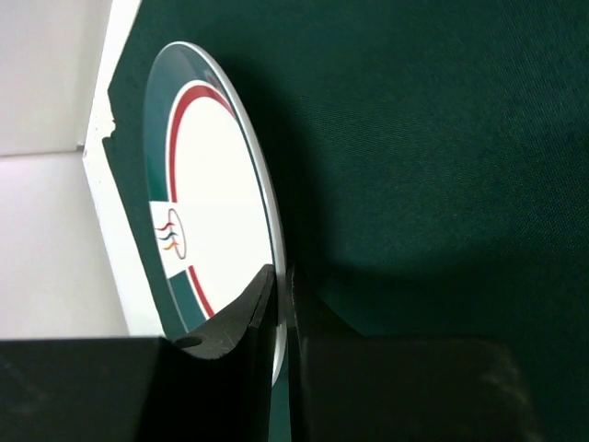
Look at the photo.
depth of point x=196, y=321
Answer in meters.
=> approx. 0.273m
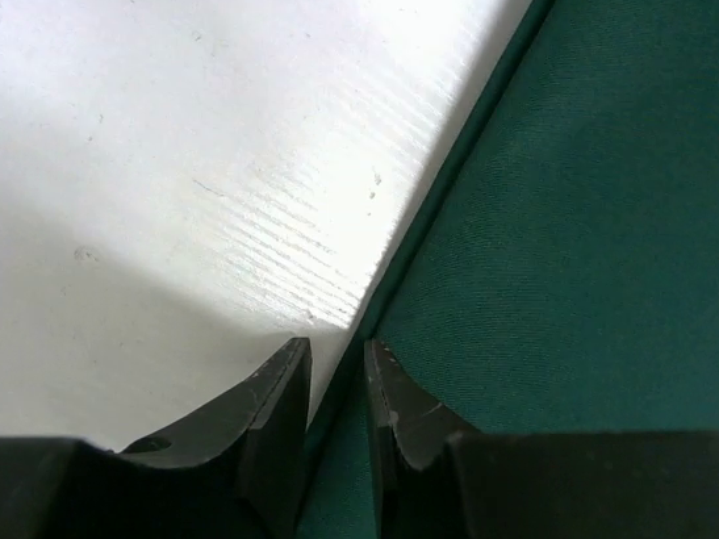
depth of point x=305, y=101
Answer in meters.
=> approx. 0.150m
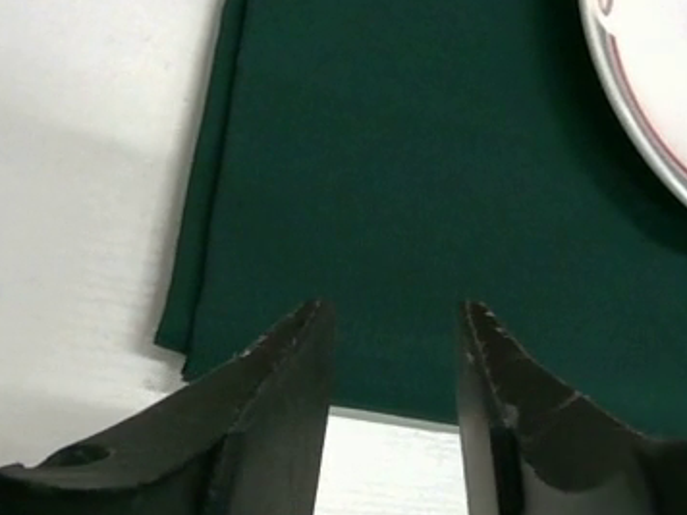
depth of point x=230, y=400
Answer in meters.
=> approx. 0.096m
